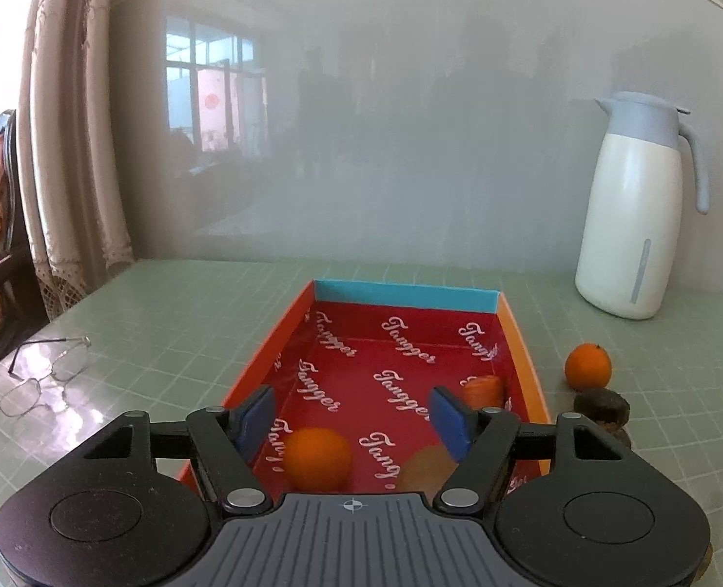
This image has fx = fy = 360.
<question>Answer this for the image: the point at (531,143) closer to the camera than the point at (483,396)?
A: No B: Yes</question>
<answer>A</answer>
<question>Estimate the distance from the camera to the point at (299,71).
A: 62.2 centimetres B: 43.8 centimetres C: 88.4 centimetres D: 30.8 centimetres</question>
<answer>B</answer>
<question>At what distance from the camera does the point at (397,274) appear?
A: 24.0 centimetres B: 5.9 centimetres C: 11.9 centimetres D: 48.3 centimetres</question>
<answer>D</answer>
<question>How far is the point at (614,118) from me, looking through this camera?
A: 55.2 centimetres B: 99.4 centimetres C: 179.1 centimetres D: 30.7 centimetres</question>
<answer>D</answer>
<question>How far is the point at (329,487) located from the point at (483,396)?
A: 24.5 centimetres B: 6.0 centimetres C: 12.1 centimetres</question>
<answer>C</answer>
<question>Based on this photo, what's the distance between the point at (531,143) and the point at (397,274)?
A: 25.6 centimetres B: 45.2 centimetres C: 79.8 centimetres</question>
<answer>A</answer>
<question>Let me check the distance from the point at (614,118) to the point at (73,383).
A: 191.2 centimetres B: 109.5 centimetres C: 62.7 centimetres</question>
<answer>C</answer>
